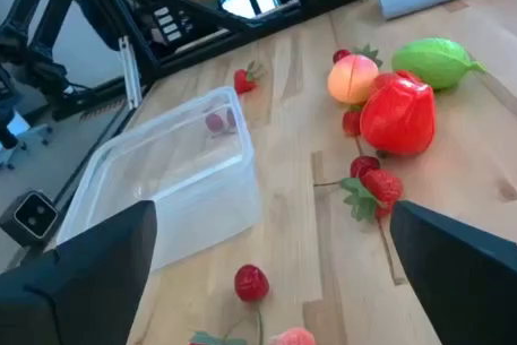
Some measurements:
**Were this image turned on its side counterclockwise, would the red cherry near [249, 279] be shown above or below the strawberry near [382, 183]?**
below

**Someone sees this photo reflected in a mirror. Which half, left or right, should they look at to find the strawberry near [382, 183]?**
left

